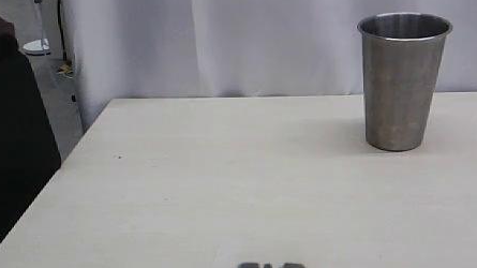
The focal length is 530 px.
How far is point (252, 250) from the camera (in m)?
0.426
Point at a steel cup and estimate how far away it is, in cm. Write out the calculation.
Pixel: (403, 79)
Opposite edges: (405, 13), (405, 150)
Apparent size = 150 − 13 = 137 px
Actual size ≈ 14.1 cm
Distance = focal length × actual size / apparent size = 530 × 14.1 / 137 = 54.5 cm
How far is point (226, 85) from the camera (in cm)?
67.9
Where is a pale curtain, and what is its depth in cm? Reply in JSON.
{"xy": [261, 16], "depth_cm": 63.3}
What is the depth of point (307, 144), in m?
0.575
